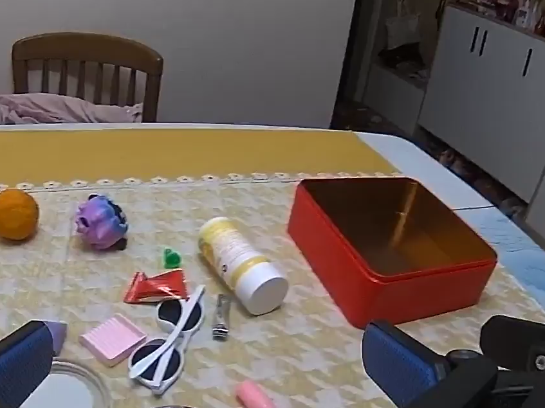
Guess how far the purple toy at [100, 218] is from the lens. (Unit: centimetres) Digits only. 48
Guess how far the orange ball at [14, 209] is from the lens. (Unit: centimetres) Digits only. 47
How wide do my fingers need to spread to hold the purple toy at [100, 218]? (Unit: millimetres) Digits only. 52
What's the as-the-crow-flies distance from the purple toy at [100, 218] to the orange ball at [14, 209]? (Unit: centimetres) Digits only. 9
